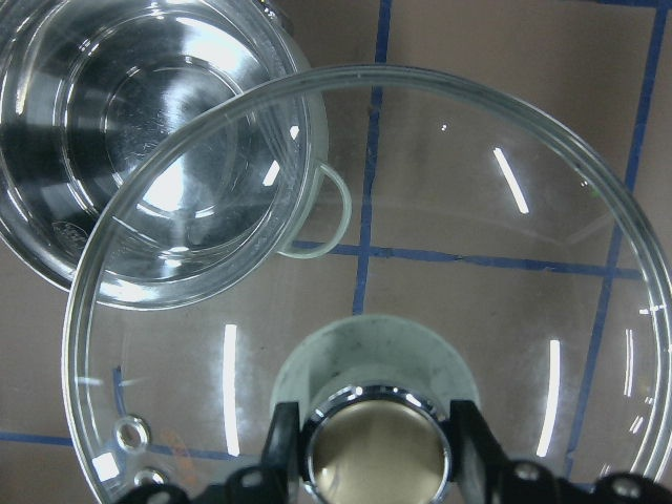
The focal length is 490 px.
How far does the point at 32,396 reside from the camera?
51.4 centimetres

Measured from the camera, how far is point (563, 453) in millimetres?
503

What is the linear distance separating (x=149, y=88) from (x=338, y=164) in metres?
0.17

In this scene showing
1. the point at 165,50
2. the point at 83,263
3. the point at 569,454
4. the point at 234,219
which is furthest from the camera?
the point at 569,454

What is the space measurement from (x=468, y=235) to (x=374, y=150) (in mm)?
120

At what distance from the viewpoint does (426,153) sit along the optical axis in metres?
0.45

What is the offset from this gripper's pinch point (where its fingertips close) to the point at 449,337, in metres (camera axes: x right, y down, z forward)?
(0.096, 0.028, 0.323)

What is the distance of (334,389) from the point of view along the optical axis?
13.9cm

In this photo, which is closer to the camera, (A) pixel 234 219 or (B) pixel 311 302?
(A) pixel 234 219

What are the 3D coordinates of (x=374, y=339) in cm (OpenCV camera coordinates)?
(1.0, 2.8, 15.0)

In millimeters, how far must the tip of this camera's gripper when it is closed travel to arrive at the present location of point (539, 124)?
125

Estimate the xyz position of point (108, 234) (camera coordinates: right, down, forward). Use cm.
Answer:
(-9.1, -0.5, 18.9)

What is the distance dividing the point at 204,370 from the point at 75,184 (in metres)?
0.20

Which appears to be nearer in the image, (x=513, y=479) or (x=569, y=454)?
(x=513, y=479)

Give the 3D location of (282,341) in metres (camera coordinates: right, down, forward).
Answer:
(-0.058, 0.090, 0.472)

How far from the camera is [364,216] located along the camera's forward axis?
0.46m

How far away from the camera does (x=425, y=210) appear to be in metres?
0.46

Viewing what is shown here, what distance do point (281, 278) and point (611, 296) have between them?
1.046ft

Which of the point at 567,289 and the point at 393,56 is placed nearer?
the point at 393,56

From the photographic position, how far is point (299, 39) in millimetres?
428

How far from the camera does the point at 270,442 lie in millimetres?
130

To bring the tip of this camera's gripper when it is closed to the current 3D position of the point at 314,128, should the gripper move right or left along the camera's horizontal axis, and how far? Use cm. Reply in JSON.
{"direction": "left", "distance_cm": 2.9}

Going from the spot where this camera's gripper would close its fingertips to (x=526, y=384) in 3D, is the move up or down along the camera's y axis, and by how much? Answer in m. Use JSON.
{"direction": "down", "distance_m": 0.077}

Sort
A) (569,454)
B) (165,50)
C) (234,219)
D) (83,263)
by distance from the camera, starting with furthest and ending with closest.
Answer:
(569,454), (165,50), (234,219), (83,263)

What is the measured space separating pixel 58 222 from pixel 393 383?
1.108ft

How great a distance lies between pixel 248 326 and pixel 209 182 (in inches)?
6.87

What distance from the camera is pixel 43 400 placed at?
0.51 m
